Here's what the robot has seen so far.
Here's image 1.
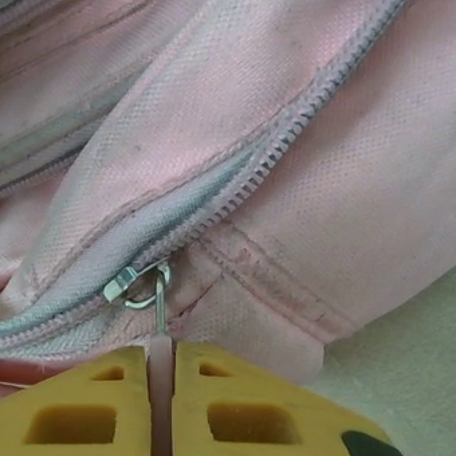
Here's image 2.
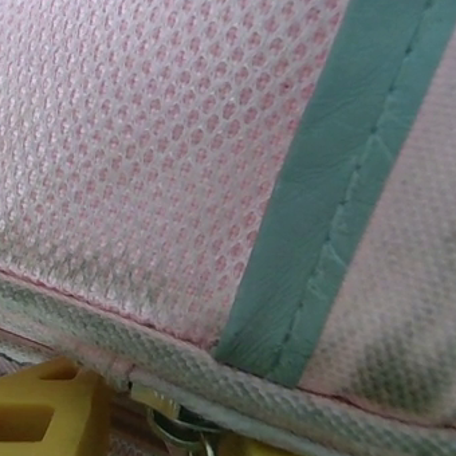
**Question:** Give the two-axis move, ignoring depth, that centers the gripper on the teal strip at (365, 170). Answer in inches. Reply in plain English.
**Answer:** Aligning the claw with the teal strip at (365, 170) in the end effector's frame takes 1 inch right and 2 inches up.

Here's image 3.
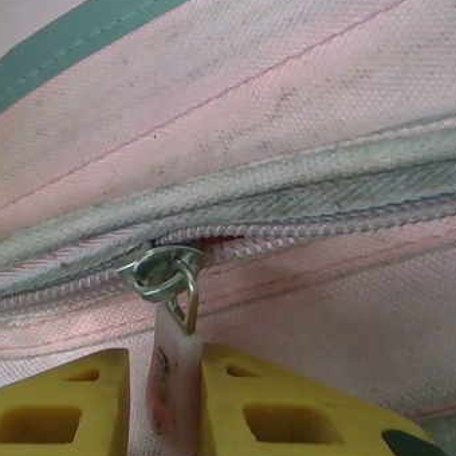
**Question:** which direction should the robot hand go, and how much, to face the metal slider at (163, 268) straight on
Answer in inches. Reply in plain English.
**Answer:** The gripper is lined up with the metal slider at (163, 268) once it moves 0 inches left and 1 inch up.

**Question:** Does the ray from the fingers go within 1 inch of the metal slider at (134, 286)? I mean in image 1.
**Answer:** Yes.

